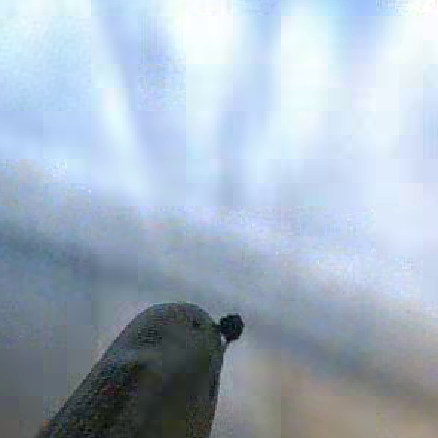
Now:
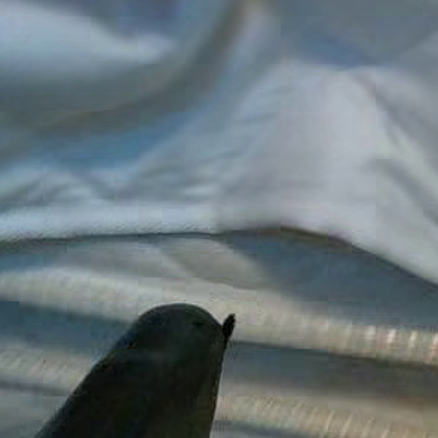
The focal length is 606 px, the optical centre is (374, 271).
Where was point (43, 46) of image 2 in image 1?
out of view
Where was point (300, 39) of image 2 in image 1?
out of view
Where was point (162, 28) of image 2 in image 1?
out of view
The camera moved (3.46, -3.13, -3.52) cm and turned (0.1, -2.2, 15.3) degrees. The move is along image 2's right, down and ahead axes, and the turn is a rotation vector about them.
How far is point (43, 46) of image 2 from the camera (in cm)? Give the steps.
Same point in image 1: out of view, so can't triangulate
Depth by eye ~ 14.5 cm
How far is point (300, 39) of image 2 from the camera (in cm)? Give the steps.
Same point in image 1: out of view, so can't triangulate
Depth by eye ~ 15.7 cm
